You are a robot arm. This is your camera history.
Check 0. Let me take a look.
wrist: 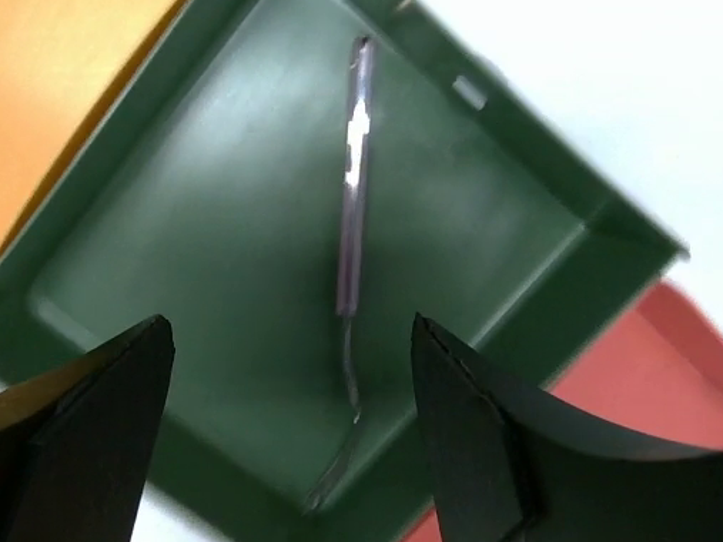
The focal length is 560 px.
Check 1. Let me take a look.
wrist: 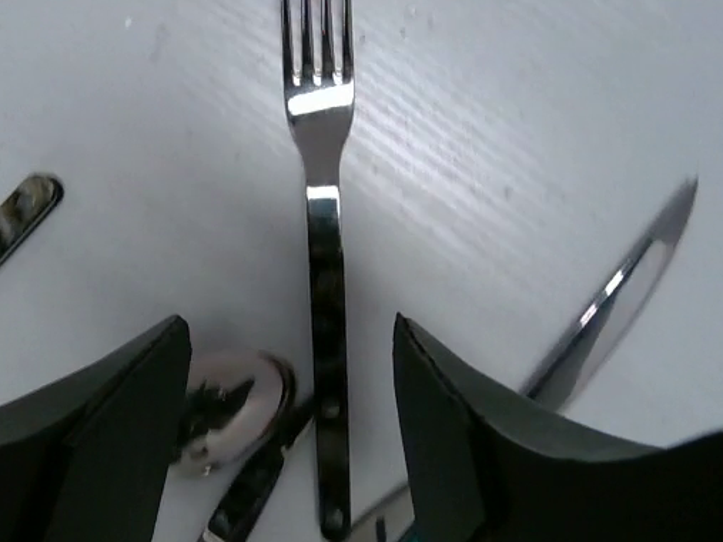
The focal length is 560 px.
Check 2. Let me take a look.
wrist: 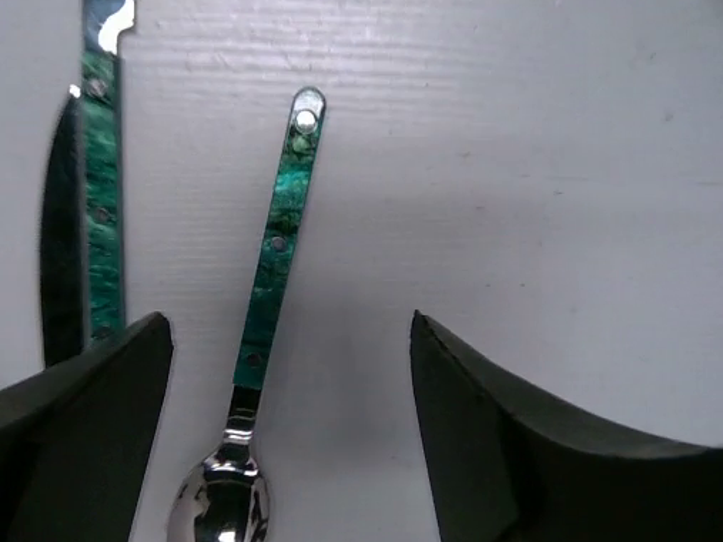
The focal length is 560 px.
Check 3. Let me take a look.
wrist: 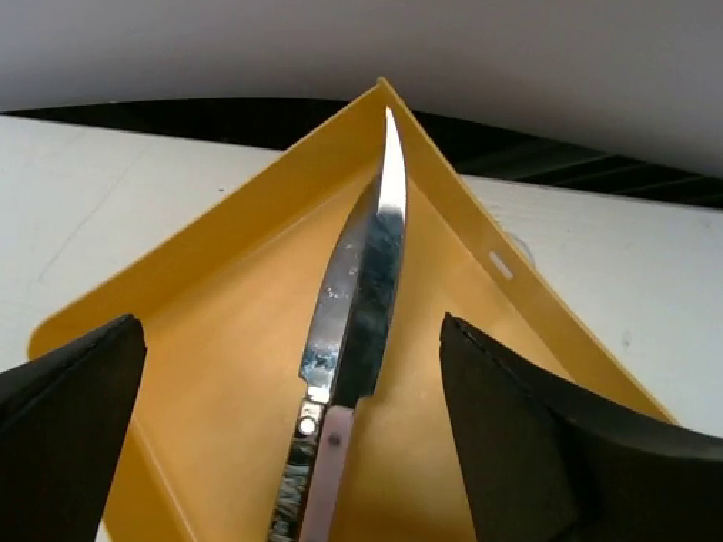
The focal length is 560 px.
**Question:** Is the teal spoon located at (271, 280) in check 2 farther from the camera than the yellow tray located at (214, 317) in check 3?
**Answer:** No.

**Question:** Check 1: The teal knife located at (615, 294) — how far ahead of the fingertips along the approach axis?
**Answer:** About 0.040 m.

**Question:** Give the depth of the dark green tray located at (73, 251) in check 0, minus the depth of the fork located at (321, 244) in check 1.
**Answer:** 0.054 m.

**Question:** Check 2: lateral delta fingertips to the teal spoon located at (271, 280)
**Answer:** 0.010 m left.

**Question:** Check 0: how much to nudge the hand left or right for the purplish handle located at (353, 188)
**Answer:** 0.022 m right.

